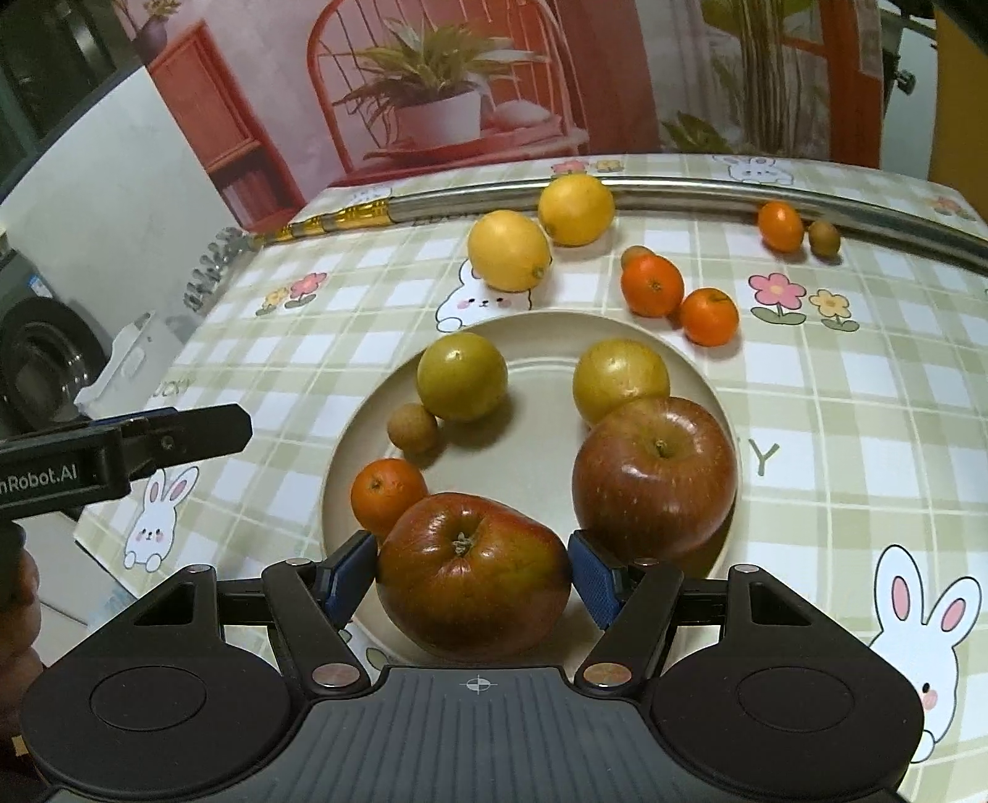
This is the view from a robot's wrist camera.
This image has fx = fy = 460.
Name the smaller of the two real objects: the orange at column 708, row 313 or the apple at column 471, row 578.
orange
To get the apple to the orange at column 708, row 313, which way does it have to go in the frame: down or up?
up
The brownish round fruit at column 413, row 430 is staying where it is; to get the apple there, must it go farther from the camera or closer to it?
farther
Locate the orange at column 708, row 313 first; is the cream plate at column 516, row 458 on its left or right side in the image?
left
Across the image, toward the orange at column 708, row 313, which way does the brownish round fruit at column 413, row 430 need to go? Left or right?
right
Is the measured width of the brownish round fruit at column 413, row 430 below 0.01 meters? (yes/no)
no
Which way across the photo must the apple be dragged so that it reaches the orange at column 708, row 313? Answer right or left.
right
